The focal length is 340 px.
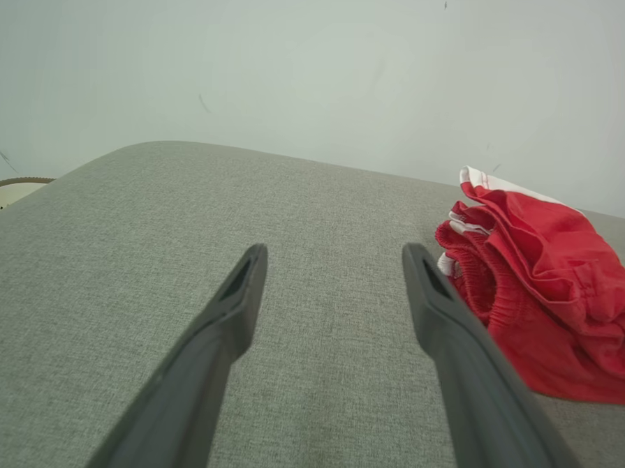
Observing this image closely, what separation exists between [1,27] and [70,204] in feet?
1.717

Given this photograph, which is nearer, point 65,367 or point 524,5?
point 65,367

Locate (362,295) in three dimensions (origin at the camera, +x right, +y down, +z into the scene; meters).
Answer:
(0.035, 0.043, 0.237)

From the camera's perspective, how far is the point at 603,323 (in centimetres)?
17.2

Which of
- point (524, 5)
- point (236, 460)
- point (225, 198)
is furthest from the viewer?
point (524, 5)

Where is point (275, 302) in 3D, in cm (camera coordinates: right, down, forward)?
(-2.4, 4.5, 22.5)

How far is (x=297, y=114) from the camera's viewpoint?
0.581 meters

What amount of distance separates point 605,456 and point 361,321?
149 mm

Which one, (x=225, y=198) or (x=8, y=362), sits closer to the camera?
(x=8, y=362)

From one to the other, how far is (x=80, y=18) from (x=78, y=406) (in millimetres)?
635

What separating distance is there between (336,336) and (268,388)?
0.050 meters

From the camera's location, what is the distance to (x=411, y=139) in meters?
0.581

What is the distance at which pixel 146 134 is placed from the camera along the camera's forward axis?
62.6 centimetres

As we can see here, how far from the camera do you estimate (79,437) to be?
15.5cm

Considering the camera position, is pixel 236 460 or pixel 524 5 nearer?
pixel 236 460

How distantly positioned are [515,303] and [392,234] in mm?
132

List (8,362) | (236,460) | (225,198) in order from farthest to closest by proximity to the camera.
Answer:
(225,198) → (8,362) → (236,460)

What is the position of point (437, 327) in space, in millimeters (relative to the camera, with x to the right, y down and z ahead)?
(28, 21, 77)

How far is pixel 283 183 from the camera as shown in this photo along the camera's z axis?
37.1cm

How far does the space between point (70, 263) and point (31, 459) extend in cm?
13.0

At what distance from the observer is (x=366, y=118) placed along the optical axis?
57.2 cm

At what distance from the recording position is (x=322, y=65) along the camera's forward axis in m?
0.539

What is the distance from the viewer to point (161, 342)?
0.197 metres
